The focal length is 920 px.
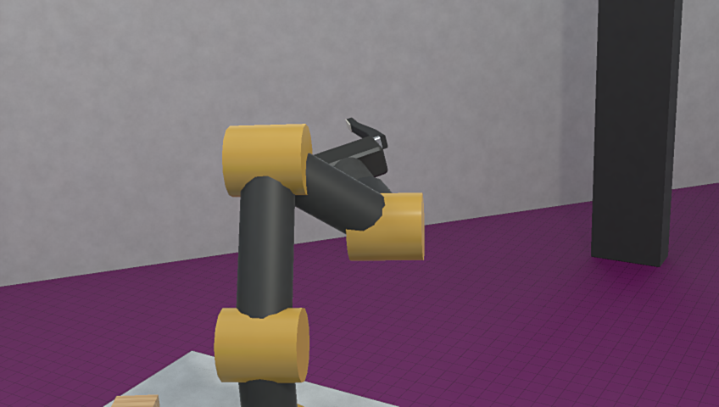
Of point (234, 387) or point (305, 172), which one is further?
point (234, 387)

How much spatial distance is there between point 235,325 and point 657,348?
211.9cm

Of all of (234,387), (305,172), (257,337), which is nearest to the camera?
(257,337)

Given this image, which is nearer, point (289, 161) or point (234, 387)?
point (289, 161)

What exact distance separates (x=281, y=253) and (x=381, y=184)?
0.168m

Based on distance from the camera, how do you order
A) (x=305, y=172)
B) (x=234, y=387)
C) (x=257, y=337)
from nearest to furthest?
(x=257, y=337), (x=305, y=172), (x=234, y=387)

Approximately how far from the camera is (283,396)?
2.635ft

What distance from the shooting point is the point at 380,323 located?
2.893 metres

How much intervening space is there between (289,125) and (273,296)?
0.512ft

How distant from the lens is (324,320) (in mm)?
2938

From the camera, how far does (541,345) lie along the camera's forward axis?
2.697 meters

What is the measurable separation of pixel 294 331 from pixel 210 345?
6.878 ft

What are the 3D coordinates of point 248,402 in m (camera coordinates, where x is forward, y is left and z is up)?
(0.805, 0.098, -0.174)

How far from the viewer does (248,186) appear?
2.689 ft

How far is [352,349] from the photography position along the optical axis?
2.734 m

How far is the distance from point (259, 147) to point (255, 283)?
0.120m

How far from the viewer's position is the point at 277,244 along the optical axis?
0.805 m

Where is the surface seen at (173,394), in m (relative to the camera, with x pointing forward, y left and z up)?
(0.961, 0.195, -0.200)

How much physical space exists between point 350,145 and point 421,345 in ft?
5.836

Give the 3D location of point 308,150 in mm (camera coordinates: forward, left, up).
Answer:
(847, 47, 49)

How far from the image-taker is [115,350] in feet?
9.214

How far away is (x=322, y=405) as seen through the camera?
3.034 feet
